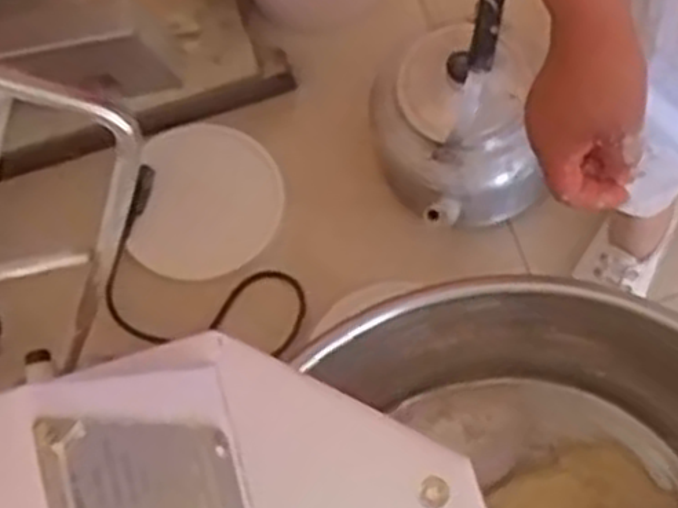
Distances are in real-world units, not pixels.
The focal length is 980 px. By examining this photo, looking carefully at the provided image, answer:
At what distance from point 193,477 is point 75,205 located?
34.44 inches

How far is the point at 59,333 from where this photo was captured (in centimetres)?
112.3

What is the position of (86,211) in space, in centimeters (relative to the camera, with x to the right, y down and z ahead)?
(-27.4, -4.6, 116.9)

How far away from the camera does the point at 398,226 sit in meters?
1.101

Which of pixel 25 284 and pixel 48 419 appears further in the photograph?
pixel 25 284

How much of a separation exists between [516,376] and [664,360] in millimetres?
142

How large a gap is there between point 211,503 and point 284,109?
0.846 meters

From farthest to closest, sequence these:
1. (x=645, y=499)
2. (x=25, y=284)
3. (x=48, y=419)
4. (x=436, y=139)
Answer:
(x=25, y=284) > (x=436, y=139) > (x=645, y=499) > (x=48, y=419)

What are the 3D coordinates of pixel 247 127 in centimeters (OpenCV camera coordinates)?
(-9.6, -14.0, 113.3)

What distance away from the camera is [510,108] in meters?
0.989

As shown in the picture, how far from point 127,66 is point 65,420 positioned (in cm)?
81.7

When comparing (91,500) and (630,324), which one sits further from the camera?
(630,324)

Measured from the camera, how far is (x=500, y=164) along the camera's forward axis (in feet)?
3.273

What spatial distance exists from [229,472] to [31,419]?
3.22 inches

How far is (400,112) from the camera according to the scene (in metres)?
1.013

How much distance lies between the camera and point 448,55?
0.996m

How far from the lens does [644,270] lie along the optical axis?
3.294ft

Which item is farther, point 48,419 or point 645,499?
point 645,499

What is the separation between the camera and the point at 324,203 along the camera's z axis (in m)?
1.117

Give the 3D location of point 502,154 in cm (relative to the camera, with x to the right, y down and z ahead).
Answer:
(16.9, -10.2, 99.5)

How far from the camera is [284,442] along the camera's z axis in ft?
1.179

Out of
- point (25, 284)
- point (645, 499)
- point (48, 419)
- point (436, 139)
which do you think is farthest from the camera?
point (25, 284)

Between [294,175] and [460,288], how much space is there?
21.75 inches
